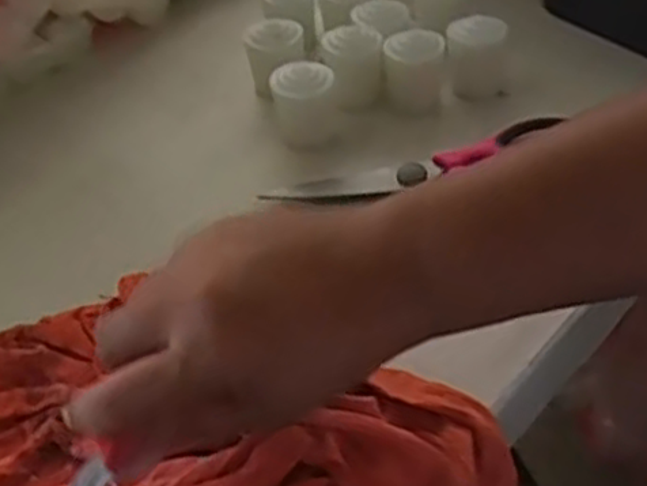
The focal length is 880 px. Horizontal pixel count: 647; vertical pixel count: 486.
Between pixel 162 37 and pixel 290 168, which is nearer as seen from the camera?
pixel 290 168

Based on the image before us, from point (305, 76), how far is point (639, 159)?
10.19 inches

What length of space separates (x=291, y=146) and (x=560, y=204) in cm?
25.5

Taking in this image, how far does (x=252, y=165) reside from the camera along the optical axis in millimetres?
549

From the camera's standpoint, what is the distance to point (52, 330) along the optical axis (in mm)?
439

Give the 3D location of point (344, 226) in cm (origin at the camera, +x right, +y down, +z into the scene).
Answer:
(0.8, -0.6, 31.2)

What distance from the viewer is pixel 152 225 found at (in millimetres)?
520

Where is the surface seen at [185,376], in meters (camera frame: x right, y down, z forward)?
(-0.046, 0.044, 0.295)

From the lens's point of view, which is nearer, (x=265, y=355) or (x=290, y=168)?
(x=265, y=355)

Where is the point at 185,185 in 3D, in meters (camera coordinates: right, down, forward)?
(-0.084, -0.035, 0.546)

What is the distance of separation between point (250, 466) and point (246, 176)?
239 millimetres

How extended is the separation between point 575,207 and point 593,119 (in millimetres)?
34

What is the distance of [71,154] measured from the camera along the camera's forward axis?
1.910 feet

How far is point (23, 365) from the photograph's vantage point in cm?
42.9

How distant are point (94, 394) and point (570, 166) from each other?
188 millimetres

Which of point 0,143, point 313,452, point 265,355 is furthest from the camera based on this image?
point 0,143

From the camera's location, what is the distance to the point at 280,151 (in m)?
0.55

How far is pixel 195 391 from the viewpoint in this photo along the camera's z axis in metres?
0.30

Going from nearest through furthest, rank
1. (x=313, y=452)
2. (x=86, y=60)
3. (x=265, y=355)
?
1. (x=265, y=355)
2. (x=313, y=452)
3. (x=86, y=60)

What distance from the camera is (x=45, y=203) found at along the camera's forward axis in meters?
0.54

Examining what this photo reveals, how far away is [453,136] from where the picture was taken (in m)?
0.58

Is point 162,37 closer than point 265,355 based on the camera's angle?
No

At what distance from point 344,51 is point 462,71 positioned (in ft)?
0.26
